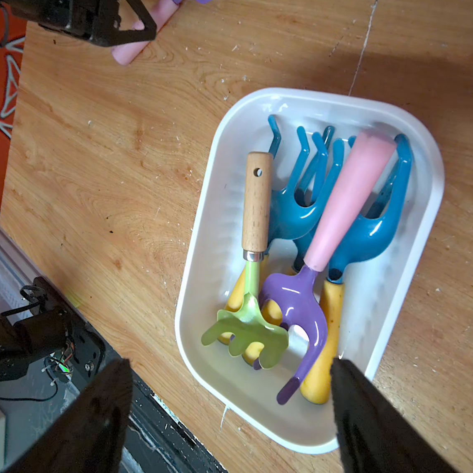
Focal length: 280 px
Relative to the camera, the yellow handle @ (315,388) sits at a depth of 9.3 in.
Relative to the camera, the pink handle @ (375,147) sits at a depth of 7.3 in.
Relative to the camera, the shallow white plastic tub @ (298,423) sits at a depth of 9.0 in.
